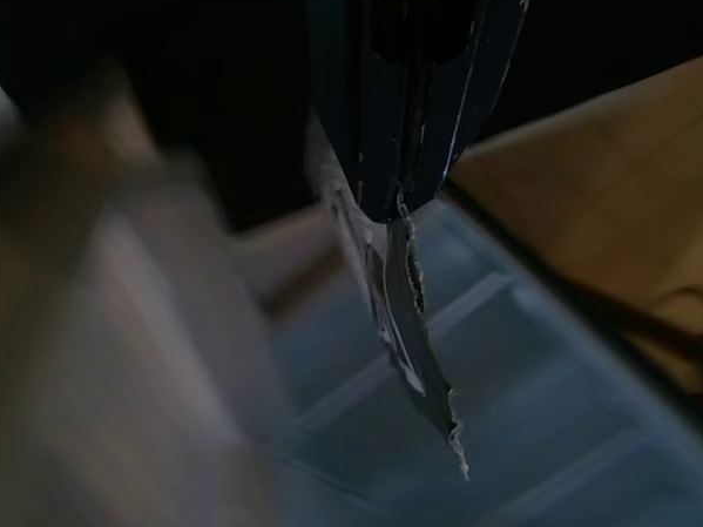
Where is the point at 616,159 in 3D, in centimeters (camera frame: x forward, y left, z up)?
(93.5, -52.6, 20.7)

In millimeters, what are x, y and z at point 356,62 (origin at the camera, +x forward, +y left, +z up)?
(68, -1, 29)

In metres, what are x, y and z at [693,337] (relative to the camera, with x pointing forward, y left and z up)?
(0.807, -0.590, -0.128)

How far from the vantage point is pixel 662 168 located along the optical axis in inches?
38.31

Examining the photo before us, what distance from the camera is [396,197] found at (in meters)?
0.093

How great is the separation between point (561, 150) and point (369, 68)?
93.8 centimetres

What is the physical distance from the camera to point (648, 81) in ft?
2.862

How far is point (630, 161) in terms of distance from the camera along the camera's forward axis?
946mm

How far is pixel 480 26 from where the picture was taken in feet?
0.214

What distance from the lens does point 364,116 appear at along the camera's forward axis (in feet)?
0.242

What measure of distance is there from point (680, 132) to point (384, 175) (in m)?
1.091

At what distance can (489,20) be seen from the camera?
65 millimetres

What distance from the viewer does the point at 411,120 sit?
0.074m

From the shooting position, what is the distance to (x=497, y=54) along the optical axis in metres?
0.069
